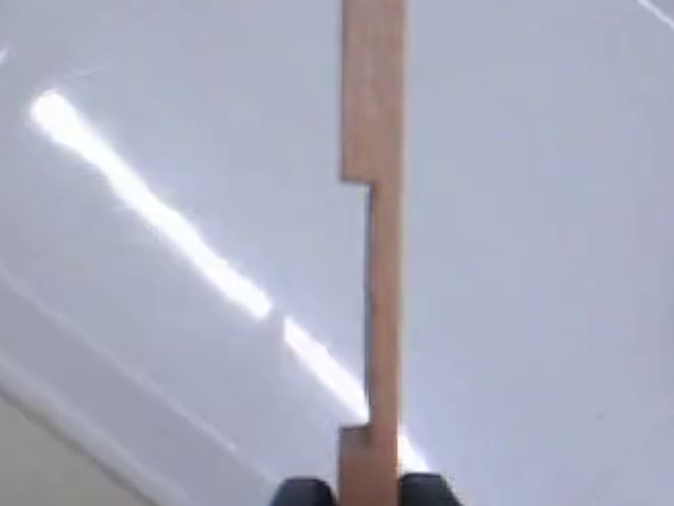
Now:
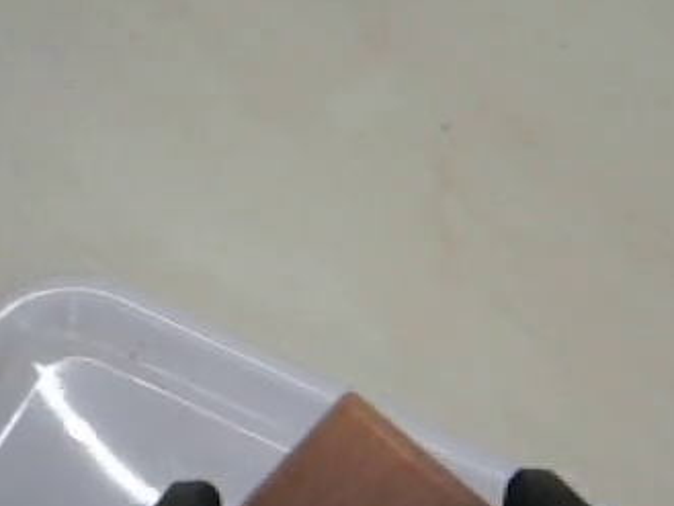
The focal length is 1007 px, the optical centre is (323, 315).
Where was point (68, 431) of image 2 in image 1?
out of view
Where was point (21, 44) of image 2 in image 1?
out of view
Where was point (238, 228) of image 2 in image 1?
out of view
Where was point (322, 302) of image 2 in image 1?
out of view
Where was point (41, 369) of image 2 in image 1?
out of view
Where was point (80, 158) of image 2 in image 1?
out of view
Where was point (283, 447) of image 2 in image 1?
out of view
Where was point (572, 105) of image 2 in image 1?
out of view
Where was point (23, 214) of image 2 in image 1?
out of view
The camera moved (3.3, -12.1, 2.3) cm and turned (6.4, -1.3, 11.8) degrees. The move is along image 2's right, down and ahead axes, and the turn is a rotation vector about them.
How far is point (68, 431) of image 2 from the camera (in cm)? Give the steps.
Match in image 1: out of view, so can't triangulate
Depth ~ 26.0 cm
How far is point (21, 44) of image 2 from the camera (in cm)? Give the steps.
Match in image 1: out of view, so can't triangulate
Depth ~ 30.0 cm
